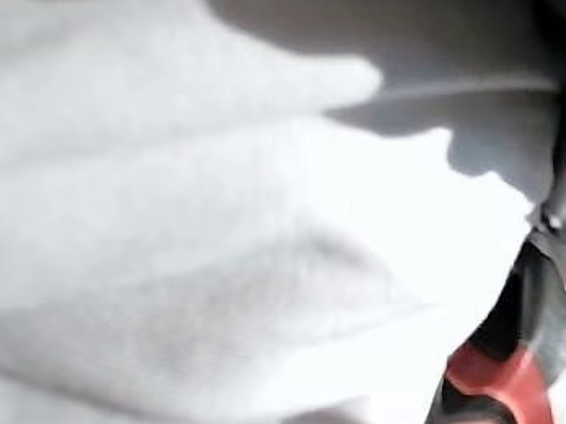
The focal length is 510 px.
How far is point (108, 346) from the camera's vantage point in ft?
0.227

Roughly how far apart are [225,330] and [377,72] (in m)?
0.037

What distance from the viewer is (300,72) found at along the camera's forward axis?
62mm

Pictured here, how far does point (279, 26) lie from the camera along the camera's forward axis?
62mm

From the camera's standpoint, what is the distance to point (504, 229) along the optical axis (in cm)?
6.9

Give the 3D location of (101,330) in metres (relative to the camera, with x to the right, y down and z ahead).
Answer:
(-0.022, 0.015, 0.069)

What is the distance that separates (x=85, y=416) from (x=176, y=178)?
0.034 metres

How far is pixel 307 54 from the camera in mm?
62

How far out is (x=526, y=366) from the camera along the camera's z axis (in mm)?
85

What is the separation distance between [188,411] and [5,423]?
0.074 feet

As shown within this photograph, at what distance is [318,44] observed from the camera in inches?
2.43

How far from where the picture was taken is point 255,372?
0.067m

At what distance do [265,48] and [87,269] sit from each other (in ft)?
0.110

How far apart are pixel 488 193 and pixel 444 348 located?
0.024m

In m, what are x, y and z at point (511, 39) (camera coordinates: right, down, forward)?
(0.030, -0.023, 0.062)

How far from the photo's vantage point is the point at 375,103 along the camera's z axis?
6.4 cm

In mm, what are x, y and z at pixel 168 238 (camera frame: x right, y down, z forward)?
(-13, 3, 65)
